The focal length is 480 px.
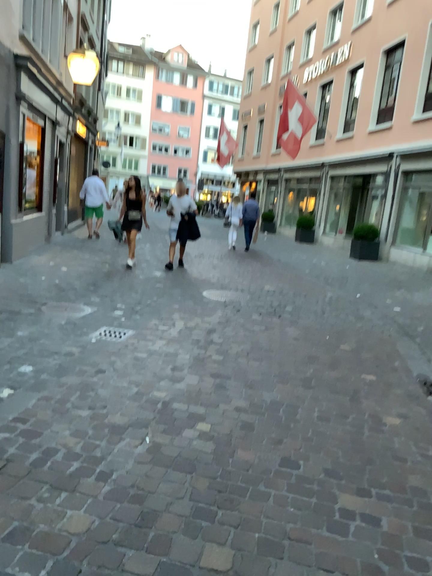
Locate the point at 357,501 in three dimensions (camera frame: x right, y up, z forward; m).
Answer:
(0.63, -0.97, 2.12)

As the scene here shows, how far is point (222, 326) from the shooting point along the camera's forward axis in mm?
4785

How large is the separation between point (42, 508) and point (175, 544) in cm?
54

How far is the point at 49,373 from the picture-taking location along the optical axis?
10.5 ft

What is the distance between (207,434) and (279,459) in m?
0.41

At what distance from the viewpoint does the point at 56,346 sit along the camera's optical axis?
3734 millimetres

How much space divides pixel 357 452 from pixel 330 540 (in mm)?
788

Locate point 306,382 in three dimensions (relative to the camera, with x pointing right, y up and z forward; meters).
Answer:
(0.66, -0.74, 3.50)

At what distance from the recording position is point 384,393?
3459 millimetres

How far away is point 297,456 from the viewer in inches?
96.3

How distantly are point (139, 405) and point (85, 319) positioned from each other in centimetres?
193

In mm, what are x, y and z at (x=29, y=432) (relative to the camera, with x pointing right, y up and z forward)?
(-940, -760, 2424)

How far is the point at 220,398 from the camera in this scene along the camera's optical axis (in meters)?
3.07

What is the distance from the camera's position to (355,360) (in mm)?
4129

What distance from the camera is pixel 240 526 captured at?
188 centimetres

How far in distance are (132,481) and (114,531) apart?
12.5 inches

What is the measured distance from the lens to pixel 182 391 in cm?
312
